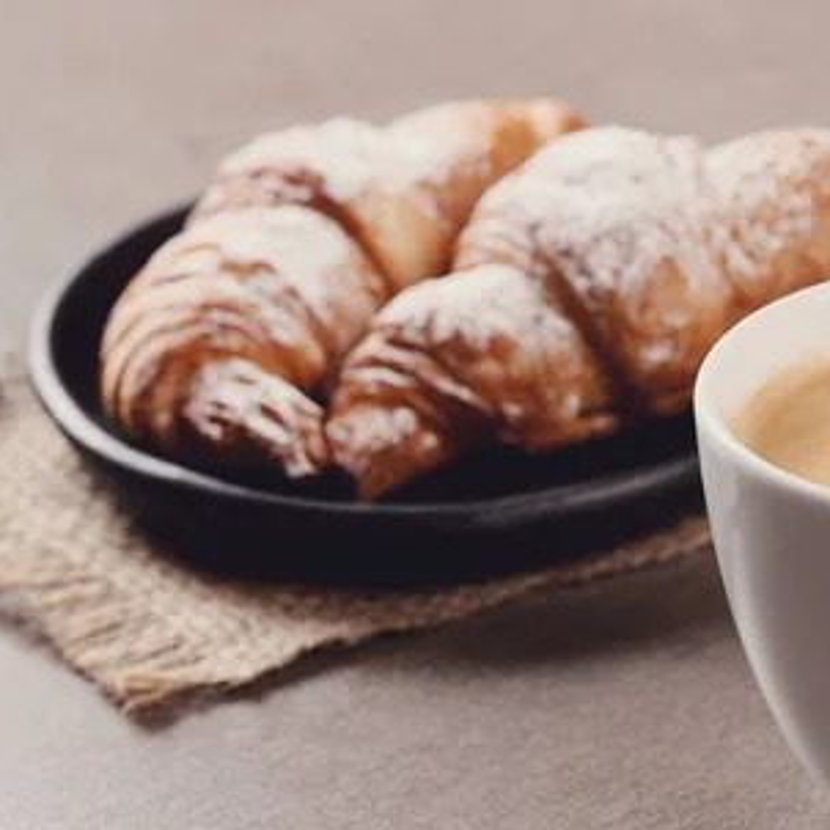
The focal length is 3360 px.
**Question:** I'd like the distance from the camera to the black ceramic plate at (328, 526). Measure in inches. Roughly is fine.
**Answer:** 25

